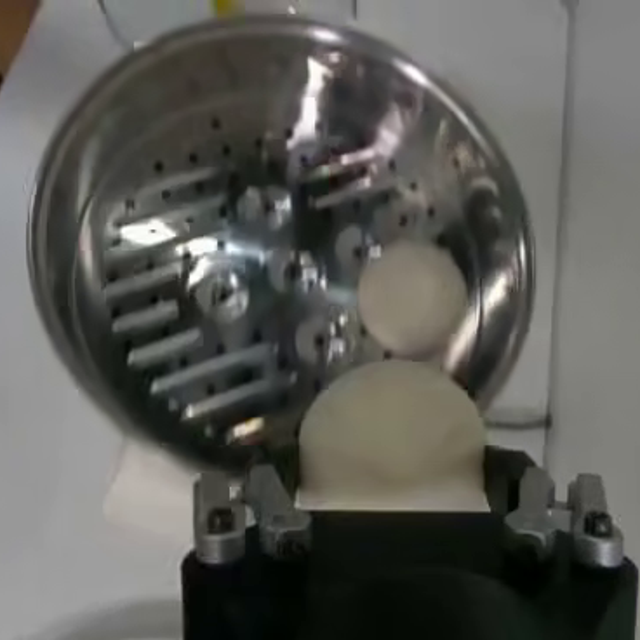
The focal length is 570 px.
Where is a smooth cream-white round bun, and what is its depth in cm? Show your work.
Location: (393, 425)
Opposite edges: (300, 435), (484, 435)
Size in pixels = 484 - 300 = 184 px
Actual size: about 7.3 cm
Distance = focal length * actual size / size in pixels = 570 * 7.3 / 184 = 22.6 cm
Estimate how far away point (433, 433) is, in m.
0.219
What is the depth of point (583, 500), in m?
0.165
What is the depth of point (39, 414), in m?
0.471
